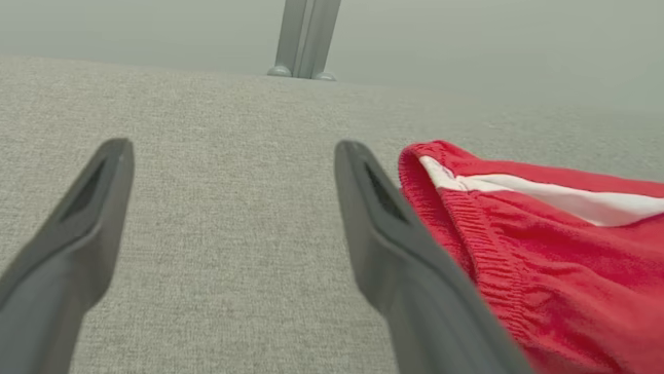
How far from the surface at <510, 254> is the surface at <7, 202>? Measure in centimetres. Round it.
About 25 cm.
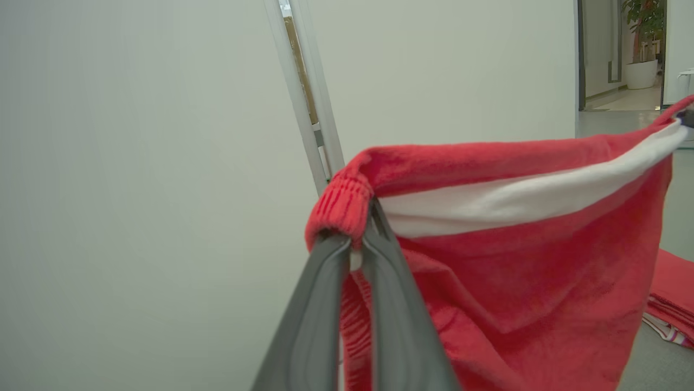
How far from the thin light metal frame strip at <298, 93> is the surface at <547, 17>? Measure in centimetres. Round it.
About 85 cm.
